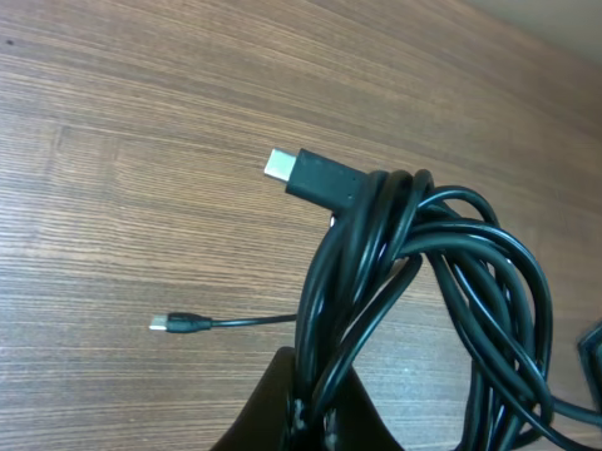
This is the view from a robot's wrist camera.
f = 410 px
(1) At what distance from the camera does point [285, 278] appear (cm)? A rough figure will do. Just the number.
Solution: 33
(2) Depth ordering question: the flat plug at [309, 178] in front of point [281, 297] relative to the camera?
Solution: Yes
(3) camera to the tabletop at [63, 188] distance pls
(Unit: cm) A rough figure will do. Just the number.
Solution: 28
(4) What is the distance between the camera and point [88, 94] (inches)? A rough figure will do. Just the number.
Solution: 12
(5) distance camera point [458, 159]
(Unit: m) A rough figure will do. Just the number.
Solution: 0.44
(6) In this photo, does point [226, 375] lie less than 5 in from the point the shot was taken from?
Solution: No
